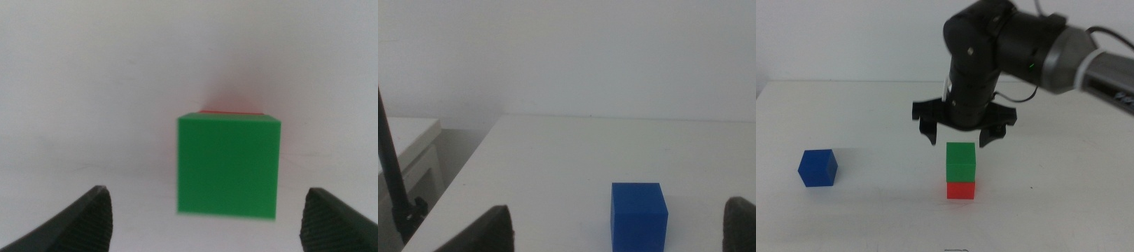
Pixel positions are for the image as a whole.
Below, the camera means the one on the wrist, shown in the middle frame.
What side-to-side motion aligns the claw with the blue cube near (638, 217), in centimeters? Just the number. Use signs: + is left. -2
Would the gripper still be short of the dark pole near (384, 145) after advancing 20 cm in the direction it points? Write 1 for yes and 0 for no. 1
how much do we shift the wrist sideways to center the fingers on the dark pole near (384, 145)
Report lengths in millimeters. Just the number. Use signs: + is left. 288
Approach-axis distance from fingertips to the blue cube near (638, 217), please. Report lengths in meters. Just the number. 0.17
